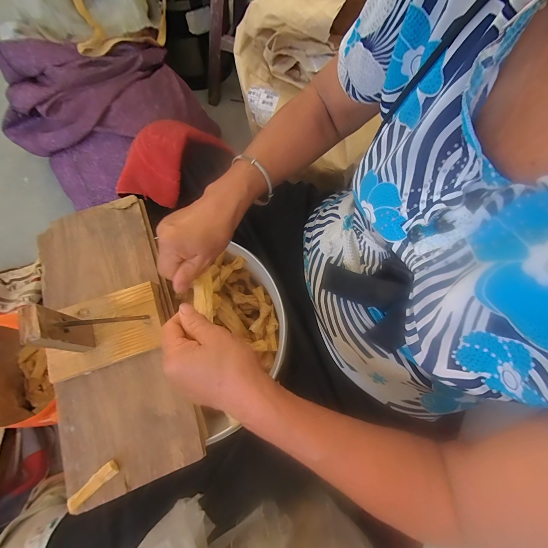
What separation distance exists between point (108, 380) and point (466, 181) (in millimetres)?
424

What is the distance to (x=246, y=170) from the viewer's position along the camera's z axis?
0.986 ft

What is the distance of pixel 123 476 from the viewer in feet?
0.987

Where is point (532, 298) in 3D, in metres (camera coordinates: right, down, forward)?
(0.147, 0.014, 0.148)

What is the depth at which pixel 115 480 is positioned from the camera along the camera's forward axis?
0.982ft

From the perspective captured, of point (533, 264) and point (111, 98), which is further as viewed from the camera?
point (111, 98)

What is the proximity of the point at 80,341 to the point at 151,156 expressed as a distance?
29.8 cm

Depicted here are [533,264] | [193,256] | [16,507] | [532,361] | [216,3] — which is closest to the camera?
[533,264]

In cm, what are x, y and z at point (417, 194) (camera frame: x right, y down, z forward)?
(11.7, -6.5, 21.2)

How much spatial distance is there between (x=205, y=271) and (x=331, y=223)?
0.165 m

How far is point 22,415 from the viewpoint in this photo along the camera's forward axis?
0.530 metres

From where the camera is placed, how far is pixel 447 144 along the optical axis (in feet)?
0.624

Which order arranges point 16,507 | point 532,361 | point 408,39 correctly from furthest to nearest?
point 16,507
point 408,39
point 532,361

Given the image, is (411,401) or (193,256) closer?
(193,256)

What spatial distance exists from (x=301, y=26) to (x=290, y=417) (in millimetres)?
581

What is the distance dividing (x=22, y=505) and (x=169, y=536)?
0.525 m

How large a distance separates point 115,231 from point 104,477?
31.1 cm

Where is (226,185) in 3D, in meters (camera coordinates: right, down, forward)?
(-0.054, -0.102, 0.298)

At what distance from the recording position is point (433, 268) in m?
0.192

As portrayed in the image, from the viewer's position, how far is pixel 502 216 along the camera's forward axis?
0.159 m

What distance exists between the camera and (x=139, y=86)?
0.588 m

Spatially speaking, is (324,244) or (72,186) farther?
(72,186)

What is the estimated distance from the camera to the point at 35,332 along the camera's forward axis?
0.232m
